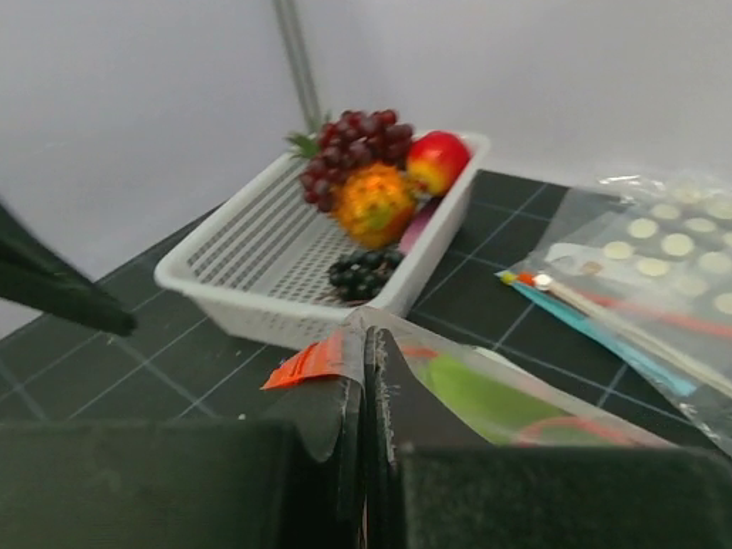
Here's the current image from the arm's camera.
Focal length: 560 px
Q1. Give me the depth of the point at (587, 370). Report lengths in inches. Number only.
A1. 19.1

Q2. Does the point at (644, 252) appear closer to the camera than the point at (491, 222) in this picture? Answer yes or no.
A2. Yes

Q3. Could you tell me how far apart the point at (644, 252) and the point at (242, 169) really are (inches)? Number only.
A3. 25.5

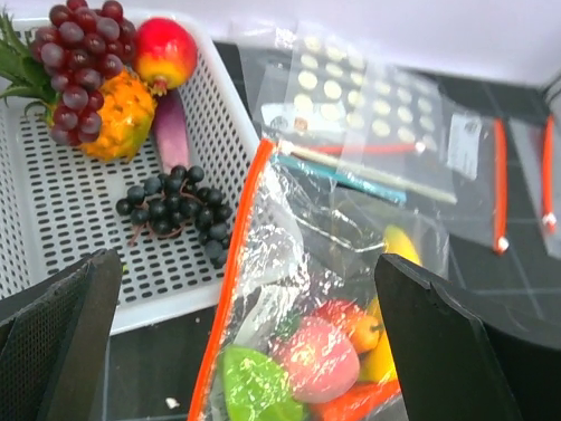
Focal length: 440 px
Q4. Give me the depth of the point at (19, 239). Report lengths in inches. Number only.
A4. 15.4

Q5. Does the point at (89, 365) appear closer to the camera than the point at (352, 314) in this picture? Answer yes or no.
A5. Yes

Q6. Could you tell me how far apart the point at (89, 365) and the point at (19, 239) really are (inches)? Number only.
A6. 13.1

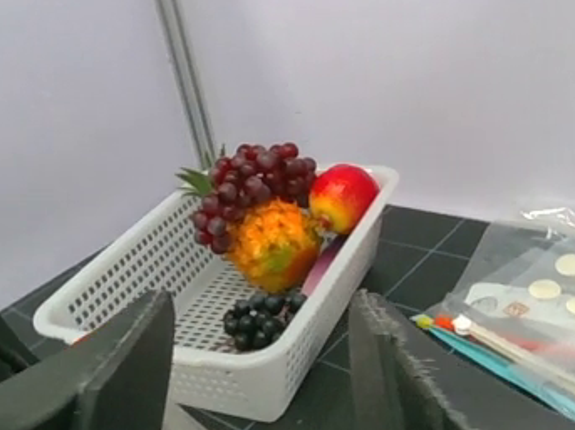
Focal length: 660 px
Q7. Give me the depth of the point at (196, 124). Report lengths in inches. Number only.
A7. 42.4

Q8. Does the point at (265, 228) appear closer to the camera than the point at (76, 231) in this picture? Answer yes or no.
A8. Yes

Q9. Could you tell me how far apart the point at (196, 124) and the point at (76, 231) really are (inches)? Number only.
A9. 10.6

